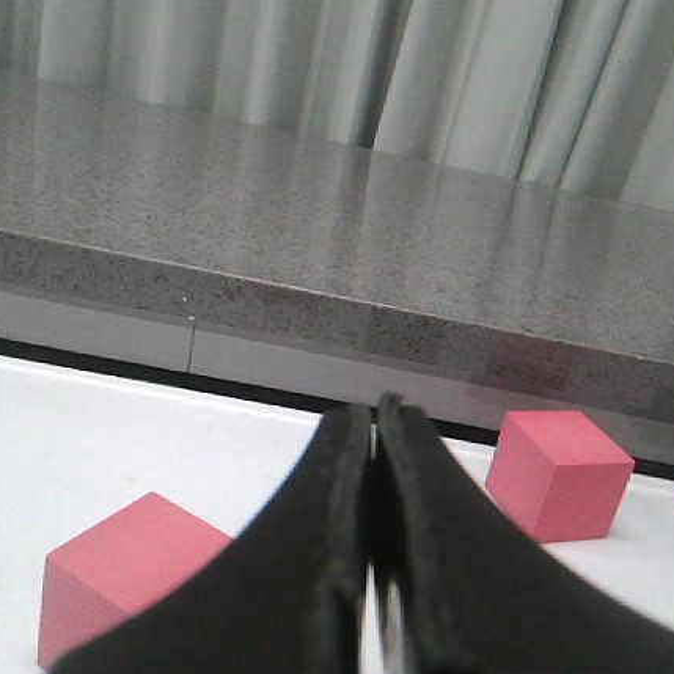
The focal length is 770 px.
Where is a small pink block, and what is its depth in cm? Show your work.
Position in the image: (556, 478)
Endpoints: (494, 457), (621, 495)
Apparent size = √((621 - 494)² + (495 - 457)²) = 133 px
True size ≈ 8.1 cm
Distance from the camera = focal length · true size / apparent size = 770 · 8.1 / 133 = 46.9 cm
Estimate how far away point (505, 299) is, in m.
0.61
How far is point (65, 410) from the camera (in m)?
0.51
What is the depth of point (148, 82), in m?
1.06
